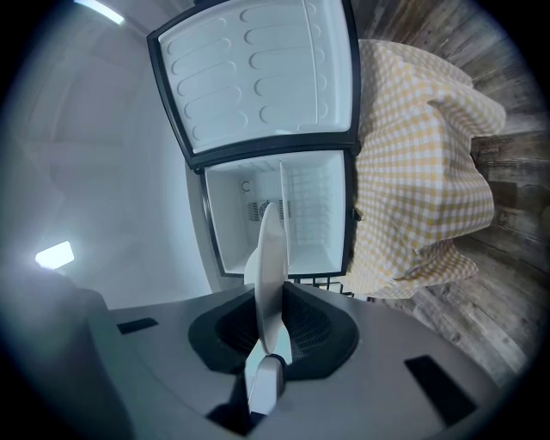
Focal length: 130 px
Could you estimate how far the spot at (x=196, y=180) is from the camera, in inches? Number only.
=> 57.6
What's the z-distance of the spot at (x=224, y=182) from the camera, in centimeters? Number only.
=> 45.7
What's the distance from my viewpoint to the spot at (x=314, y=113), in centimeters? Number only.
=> 22.8
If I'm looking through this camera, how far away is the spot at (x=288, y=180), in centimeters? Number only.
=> 54.0
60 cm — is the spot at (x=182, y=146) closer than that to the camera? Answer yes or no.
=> Yes
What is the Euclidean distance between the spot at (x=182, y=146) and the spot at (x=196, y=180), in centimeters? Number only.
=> 144.1
